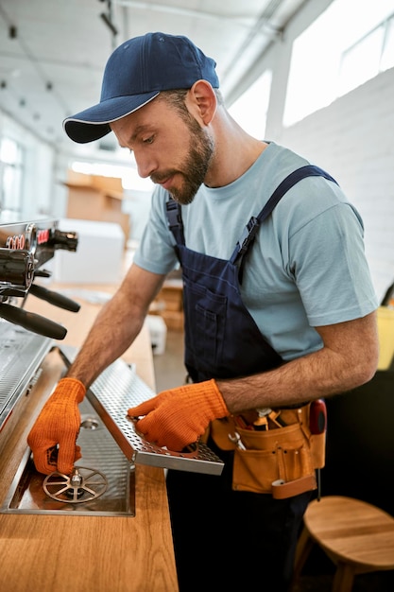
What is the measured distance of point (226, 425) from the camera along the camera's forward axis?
116 cm

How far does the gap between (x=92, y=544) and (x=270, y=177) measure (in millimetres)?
837

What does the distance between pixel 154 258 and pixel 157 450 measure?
27.1 inches

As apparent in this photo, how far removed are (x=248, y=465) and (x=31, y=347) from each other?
625mm

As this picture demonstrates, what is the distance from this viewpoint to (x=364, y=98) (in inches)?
129

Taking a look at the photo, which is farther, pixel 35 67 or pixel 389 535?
pixel 35 67

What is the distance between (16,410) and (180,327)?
14.8 feet

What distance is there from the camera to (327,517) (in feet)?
5.73

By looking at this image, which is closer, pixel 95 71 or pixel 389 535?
pixel 389 535

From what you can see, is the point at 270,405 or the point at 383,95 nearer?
the point at 270,405

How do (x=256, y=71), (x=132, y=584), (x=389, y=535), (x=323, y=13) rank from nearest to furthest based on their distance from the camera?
(x=132, y=584) < (x=389, y=535) < (x=323, y=13) < (x=256, y=71)

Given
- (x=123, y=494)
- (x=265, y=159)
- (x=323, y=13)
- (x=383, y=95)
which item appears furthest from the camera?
(x=323, y=13)

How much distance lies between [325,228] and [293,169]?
0.20 metres

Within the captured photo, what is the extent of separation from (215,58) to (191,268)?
5.88m

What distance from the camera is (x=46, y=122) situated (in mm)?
11062

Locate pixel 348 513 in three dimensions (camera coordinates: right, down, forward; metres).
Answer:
(0.60, 0.87, 1.79)

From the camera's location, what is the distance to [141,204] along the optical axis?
606 inches

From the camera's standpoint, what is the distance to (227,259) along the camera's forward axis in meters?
1.12

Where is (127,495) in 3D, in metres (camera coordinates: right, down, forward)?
(-0.14, 0.38, 0.87)

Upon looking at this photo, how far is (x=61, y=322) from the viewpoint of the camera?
2.04 m

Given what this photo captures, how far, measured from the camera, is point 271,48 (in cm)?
558

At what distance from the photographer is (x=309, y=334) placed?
3.60 feet

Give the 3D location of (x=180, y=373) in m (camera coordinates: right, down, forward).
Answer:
(-0.15, 0.71, 4.12)
